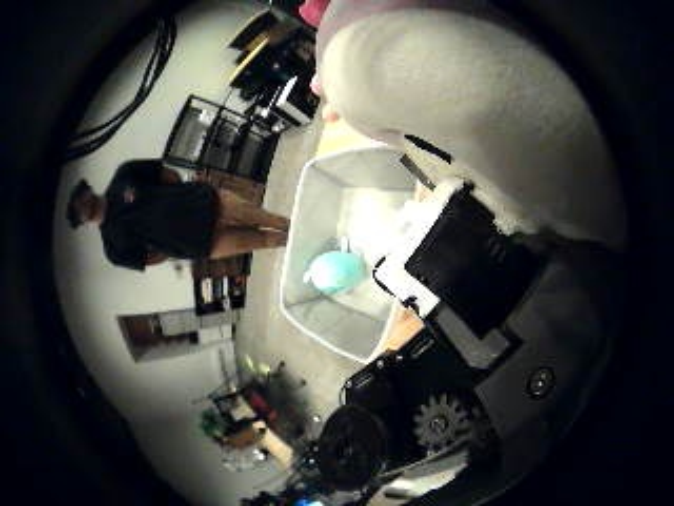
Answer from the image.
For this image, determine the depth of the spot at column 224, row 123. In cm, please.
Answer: 146.8
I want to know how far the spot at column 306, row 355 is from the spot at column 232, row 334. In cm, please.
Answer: 201.6
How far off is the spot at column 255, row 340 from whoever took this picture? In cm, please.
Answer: 212.6
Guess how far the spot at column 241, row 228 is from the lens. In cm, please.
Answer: 87.6
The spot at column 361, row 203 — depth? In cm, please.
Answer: 39.3
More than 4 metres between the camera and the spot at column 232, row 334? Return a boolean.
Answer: False
